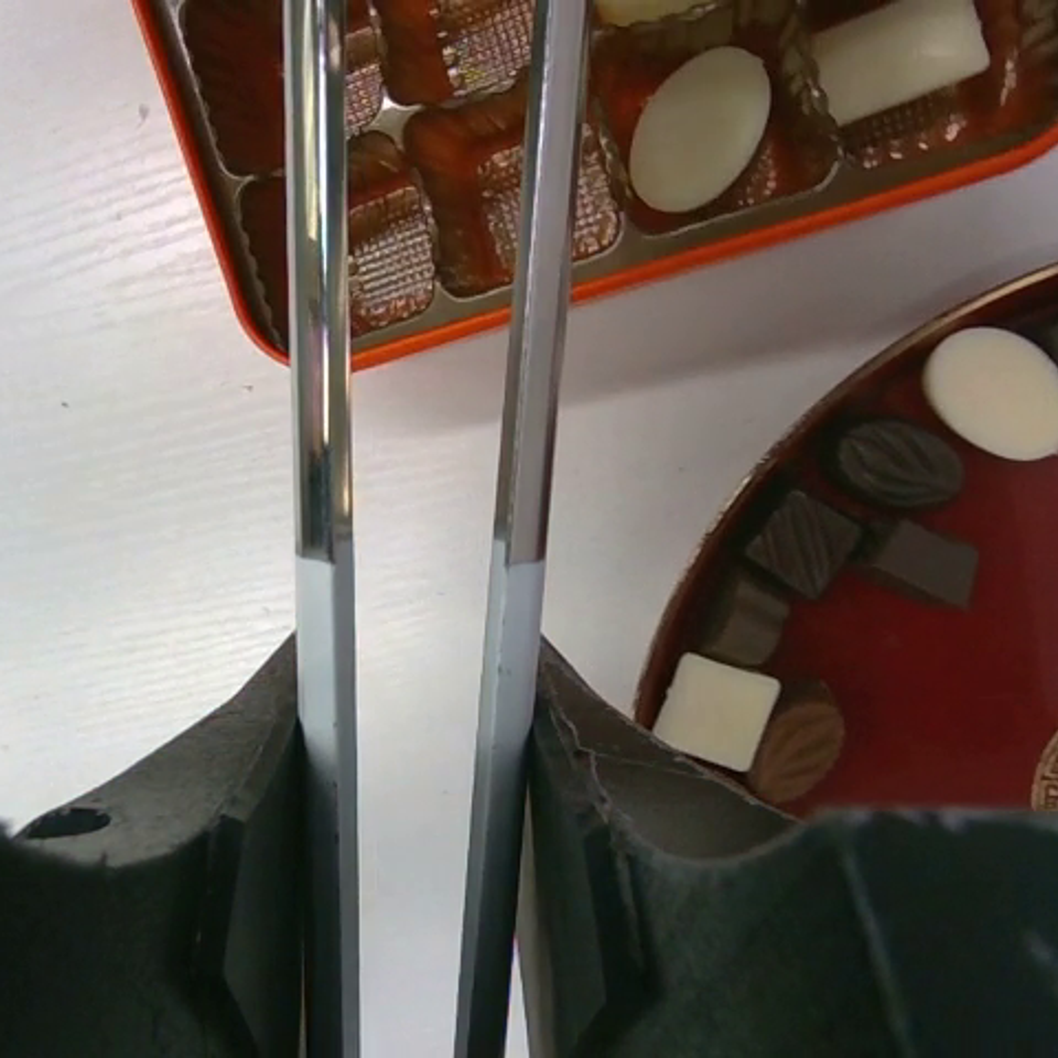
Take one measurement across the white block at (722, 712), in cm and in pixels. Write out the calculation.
Actual span: about 2.7 cm
Edges: (669, 692), (764, 729)
Apparent span = sqrt((764 - 669)^2 + (729 - 692)^2) = 102 px
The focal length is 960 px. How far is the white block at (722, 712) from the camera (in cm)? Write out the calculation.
Distance = focal length * actual span / apparent span = 960 * 2.7 / 102 = 25.4 cm
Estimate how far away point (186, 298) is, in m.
0.281
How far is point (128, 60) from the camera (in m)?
0.274
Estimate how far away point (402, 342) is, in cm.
22.5
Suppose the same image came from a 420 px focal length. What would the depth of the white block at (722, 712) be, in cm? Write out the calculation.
Distance = focal length * actual span / apparent span = 420 * 2.7 / 102 = 11.1 cm
